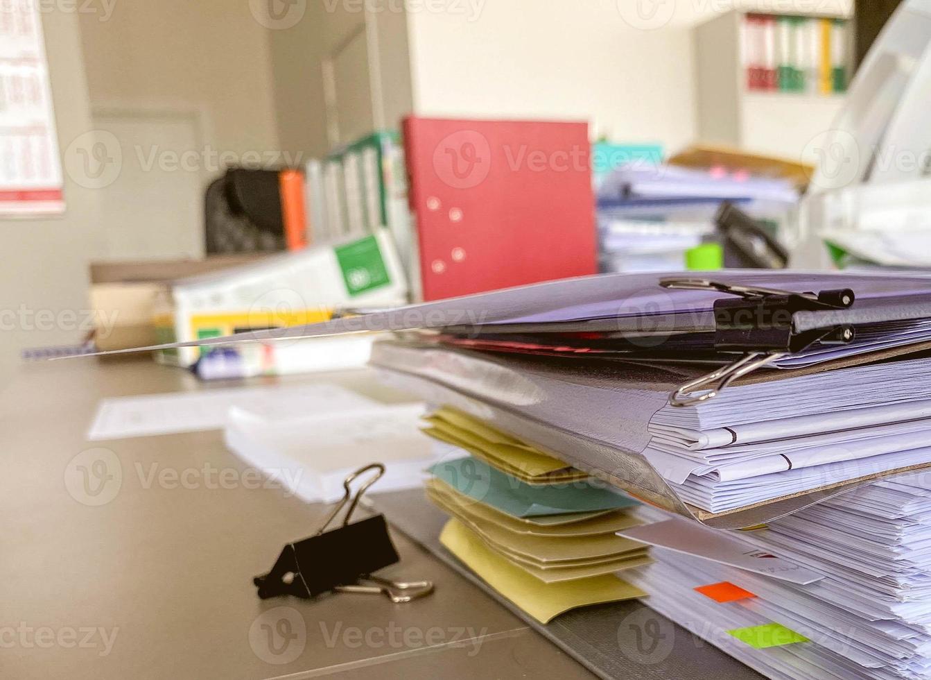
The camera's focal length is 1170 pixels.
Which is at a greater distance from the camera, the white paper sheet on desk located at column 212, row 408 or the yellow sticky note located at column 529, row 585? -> the white paper sheet on desk
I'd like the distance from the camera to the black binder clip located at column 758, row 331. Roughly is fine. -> 32 centimeters
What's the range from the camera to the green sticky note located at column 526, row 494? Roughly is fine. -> 41 centimeters
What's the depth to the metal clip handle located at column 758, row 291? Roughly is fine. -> 33 centimeters
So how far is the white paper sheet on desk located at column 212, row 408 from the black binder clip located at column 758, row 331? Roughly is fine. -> 64 centimeters
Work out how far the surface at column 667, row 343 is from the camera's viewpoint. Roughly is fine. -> 36 centimeters
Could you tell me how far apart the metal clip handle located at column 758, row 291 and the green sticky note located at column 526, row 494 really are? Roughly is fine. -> 12 centimeters
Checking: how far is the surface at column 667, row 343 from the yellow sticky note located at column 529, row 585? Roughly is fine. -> 10 centimeters
